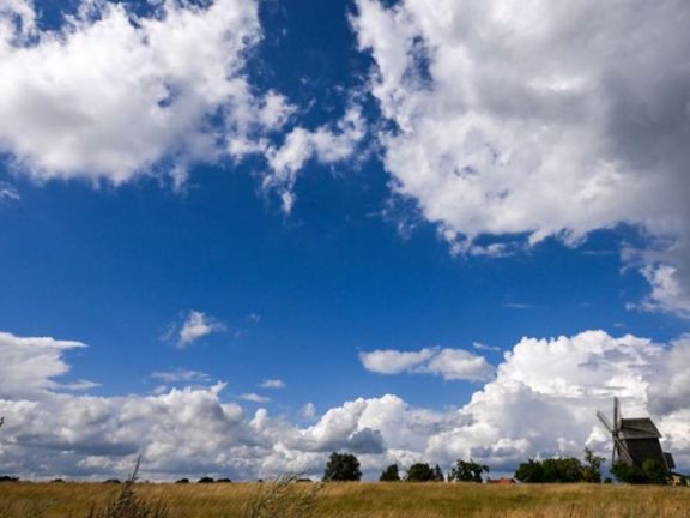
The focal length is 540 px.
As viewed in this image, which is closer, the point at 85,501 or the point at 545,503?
the point at 85,501

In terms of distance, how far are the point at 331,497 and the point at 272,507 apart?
27.2 metres

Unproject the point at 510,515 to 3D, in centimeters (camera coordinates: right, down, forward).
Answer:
(466, 722, 1553)

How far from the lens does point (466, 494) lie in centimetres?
3468

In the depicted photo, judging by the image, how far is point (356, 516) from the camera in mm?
11446

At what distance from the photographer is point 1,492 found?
2670cm

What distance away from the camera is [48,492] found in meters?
27.7

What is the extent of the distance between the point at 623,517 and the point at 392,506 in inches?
660

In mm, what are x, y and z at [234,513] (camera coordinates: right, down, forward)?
(-4135, 9441, 19813)

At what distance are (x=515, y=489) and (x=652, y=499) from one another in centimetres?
1133

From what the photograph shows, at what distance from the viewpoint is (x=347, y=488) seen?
35693 mm

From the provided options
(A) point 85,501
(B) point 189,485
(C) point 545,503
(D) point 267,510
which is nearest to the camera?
(D) point 267,510

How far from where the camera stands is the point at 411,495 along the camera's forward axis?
33.6 metres

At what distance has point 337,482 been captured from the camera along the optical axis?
3878 cm

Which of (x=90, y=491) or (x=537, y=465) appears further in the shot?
(x=537, y=465)

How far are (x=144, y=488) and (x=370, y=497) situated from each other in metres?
13.2

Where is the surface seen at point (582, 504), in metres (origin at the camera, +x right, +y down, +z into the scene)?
(9.81, 10.16, 22.97)

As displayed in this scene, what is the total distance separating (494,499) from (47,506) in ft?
104

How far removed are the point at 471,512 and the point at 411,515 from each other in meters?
13.1

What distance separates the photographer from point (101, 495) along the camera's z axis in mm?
25829

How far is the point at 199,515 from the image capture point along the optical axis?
20.3 m

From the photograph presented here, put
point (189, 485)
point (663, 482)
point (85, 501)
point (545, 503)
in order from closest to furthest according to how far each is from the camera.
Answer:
point (85, 501)
point (545, 503)
point (189, 485)
point (663, 482)

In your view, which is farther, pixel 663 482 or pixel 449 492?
pixel 663 482
